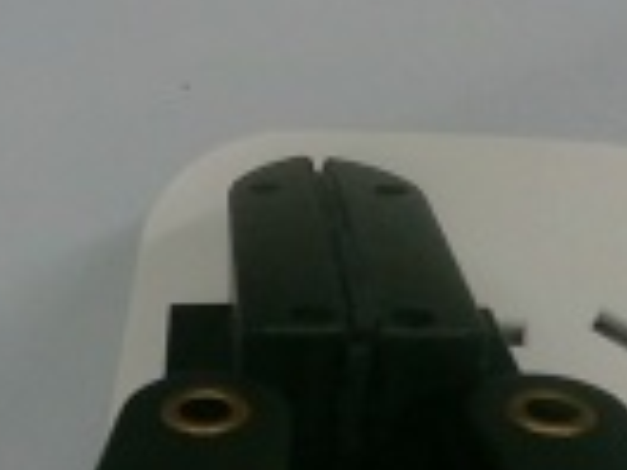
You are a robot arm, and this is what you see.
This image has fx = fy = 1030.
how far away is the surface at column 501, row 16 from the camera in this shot About 17.2 centimetres from the camera.
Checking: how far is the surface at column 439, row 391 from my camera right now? Looks like 7.9 centimetres.
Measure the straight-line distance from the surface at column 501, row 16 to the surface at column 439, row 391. Around 10.6 centimetres, point to point.
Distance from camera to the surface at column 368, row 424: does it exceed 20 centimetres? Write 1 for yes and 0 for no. 0
